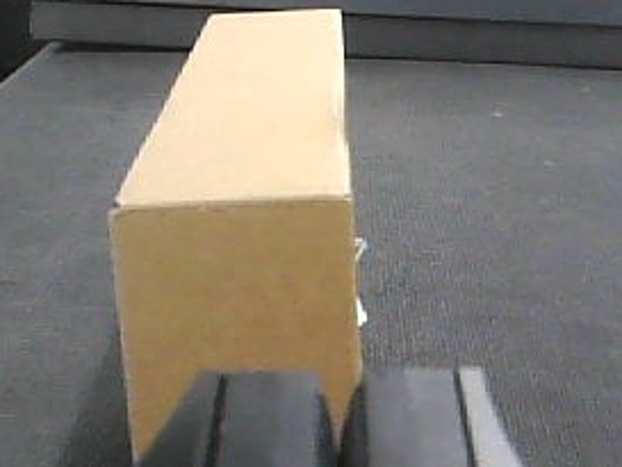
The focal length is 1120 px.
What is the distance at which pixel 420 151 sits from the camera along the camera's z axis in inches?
30.91

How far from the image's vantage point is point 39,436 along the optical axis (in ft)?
1.445

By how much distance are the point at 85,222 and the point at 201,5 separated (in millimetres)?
410

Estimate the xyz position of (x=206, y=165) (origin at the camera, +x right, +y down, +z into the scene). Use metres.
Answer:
(-0.025, -0.016, 0.269)

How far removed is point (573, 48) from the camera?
3.355 ft

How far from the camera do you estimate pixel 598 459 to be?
441 mm

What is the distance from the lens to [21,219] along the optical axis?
64.7cm

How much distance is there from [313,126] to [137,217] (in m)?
0.070

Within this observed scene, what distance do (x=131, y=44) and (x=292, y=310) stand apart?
2.667 feet

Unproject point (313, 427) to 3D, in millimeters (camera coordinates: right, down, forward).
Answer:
(0, 17, 100)

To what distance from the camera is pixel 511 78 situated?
0.977 metres

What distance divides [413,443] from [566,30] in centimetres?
96.7

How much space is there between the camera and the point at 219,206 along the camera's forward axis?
245 millimetres

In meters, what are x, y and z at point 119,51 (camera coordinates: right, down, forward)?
(-0.178, -0.169, 1.035)

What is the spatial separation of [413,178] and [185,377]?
488 millimetres

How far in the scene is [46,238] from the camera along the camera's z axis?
2.041 ft

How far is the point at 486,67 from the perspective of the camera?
40.10 inches
